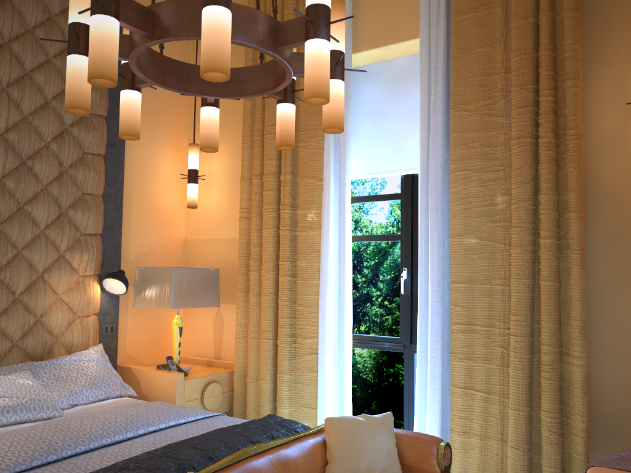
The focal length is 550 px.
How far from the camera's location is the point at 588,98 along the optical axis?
10.2 feet

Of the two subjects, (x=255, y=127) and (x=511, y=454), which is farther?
(x=255, y=127)

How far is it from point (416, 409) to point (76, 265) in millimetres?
2520

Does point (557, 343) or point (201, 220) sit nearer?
point (557, 343)

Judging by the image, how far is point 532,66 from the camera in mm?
3085

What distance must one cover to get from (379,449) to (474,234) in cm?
141

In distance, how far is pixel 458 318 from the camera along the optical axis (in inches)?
130

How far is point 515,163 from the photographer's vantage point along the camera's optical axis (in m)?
3.09

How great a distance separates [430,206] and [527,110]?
0.78 metres

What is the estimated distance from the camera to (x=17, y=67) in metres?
3.49

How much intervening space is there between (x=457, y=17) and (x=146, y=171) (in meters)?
2.63

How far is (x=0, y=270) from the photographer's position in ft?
11.2

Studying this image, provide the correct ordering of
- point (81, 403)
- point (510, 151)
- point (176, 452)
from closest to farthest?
point (176, 452)
point (510, 151)
point (81, 403)

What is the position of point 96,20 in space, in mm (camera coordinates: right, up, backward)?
(-664, 691, -1655)

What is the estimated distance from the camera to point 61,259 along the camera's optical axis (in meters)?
3.74

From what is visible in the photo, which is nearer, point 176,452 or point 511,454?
point 176,452

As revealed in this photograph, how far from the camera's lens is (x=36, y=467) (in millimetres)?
2326

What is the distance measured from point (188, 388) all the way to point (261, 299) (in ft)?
2.65

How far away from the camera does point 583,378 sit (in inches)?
112

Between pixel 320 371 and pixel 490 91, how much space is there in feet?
6.95

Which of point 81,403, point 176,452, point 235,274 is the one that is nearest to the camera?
point 176,452

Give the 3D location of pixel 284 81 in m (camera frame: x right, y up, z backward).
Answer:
(-0.12, 0.67, -2.18)

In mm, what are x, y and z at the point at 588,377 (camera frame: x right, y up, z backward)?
(1510, -716, -3026)
